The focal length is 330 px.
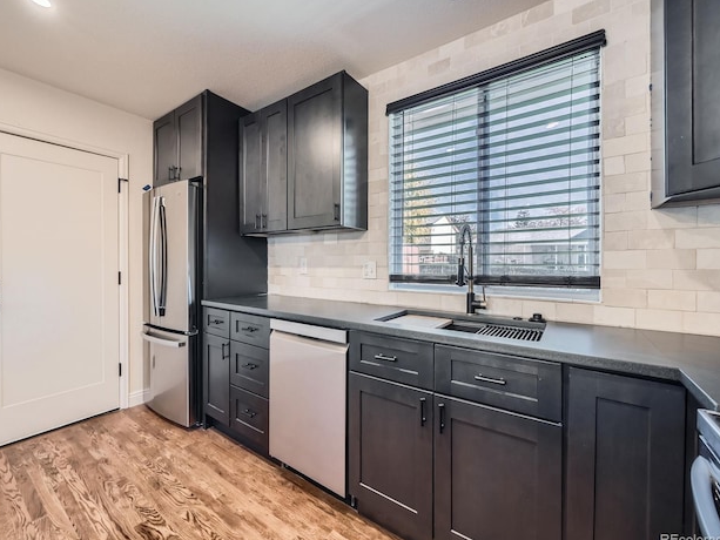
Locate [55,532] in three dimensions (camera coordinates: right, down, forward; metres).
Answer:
(-1.43, 1.23, 1.55)

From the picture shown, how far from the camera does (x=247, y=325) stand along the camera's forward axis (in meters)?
2.17

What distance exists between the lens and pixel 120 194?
2.81m

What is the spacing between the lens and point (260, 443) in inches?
83.0

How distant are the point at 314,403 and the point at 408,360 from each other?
25.7 inches

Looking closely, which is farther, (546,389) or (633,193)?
(633,193)

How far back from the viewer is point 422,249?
7.11 feet

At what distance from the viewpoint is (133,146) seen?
2.89 meters

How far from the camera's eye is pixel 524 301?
1.75 meters

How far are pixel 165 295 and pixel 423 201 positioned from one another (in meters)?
2.12

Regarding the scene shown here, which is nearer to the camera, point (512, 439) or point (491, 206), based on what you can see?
point (512, 439)

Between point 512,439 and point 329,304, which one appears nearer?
point 512,439

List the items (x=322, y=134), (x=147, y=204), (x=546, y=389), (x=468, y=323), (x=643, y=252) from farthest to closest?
(x=147, y=204) > (x=322, y=134) > (x=468, y=323) > (x=643, y=252) > (x=546, y=389)

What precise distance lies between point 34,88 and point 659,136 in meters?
3.77

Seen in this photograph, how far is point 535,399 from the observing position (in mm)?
1161

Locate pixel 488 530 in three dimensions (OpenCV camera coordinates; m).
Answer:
(0.49, 1.00, 1.26)

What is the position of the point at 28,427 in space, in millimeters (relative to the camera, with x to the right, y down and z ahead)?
(-2395, 1142, 2374)

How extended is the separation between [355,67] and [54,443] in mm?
3364

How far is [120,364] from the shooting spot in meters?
2.84

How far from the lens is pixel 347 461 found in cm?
168

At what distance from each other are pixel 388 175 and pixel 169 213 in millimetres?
1716

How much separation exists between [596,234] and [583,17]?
3.51 ft

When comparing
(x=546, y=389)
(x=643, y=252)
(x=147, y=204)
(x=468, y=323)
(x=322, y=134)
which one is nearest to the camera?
(x=546, y=389)
